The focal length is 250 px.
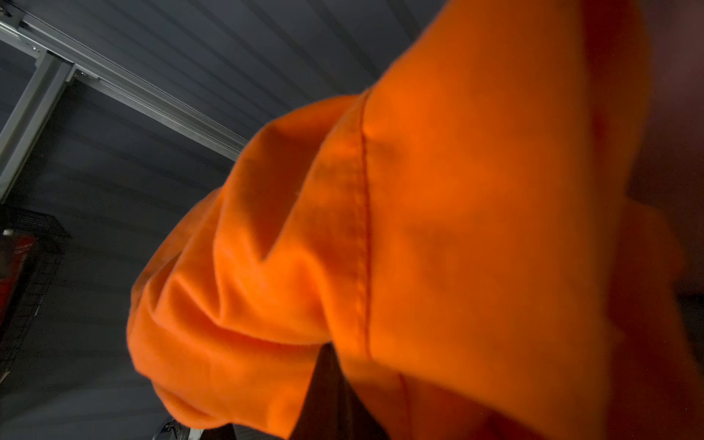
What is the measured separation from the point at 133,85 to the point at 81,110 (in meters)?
0.086

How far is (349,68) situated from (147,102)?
0.412m

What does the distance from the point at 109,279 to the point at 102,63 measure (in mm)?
342

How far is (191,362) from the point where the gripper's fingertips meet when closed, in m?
0.062

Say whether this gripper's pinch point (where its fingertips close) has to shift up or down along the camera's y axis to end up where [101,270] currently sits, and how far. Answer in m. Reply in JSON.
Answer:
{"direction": "down", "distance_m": 0.040}

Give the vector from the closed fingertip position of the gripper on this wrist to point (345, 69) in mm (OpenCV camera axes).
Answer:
(3, -186, 150)

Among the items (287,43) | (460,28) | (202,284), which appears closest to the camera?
(460,28)

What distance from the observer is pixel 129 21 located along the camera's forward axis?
0.935ft

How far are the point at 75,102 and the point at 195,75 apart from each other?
0.223 m

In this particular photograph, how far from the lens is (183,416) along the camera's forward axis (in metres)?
0.114

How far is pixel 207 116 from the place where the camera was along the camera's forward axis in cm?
49.9

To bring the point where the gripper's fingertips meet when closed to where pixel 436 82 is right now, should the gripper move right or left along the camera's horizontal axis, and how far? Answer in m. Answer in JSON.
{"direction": "right", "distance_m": 0.019}

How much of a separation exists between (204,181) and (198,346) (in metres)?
0.505

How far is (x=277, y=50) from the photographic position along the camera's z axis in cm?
25.2

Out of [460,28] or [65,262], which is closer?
[460,28]

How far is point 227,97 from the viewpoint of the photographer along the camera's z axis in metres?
0.389

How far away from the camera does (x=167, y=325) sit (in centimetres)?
9.8

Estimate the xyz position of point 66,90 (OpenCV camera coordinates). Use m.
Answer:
(-0.436, -0.185, 0.389)

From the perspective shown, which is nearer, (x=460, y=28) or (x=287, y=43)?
(x=460, y=28)

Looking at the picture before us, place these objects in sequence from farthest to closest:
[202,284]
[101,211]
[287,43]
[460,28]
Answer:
[101,211], [287,43], [202,284], [460,28]

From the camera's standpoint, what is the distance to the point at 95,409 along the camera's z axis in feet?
1.487

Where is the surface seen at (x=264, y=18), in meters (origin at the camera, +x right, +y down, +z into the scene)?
(-0.068, -0.162, 0.217)

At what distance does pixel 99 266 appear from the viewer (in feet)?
1.433

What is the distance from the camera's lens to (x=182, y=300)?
0.095 m

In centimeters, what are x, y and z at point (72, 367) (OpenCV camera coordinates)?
(-47.0, 24.8, 42.9)

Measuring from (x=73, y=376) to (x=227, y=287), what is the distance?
0.604m
